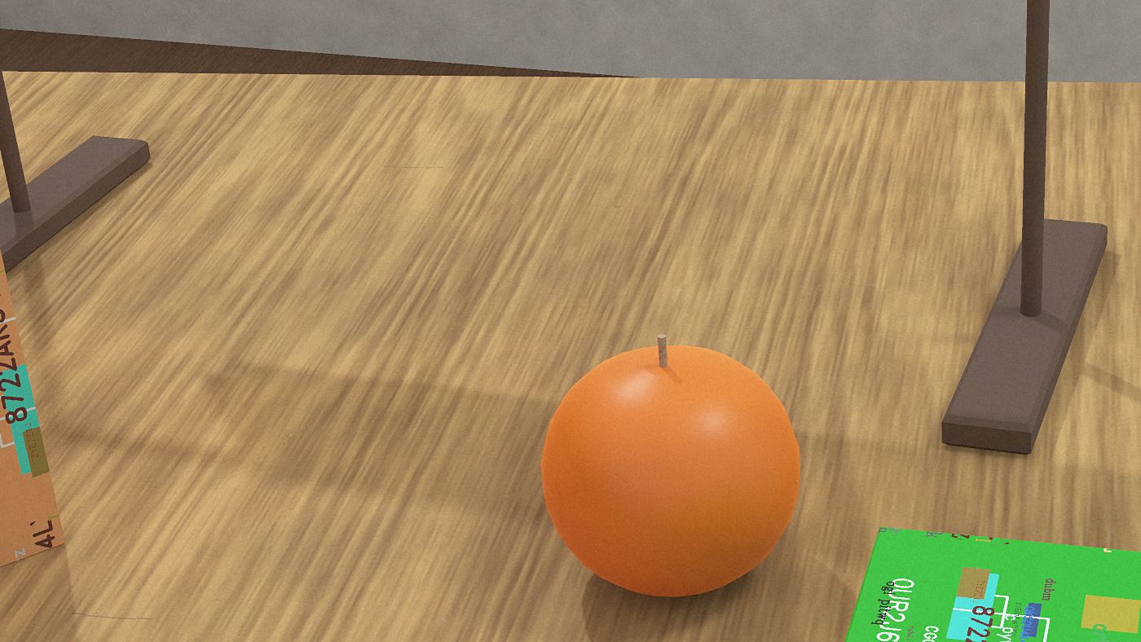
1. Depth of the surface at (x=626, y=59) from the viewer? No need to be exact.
338cm.
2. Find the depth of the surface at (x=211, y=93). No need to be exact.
108cm.
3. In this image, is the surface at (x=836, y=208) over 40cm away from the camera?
Yes.
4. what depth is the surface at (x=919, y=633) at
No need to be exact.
57cm.
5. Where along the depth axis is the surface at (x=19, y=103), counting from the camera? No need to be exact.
109cm.
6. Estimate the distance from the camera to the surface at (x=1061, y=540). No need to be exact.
69cm.
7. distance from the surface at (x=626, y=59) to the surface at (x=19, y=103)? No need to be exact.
233cm.
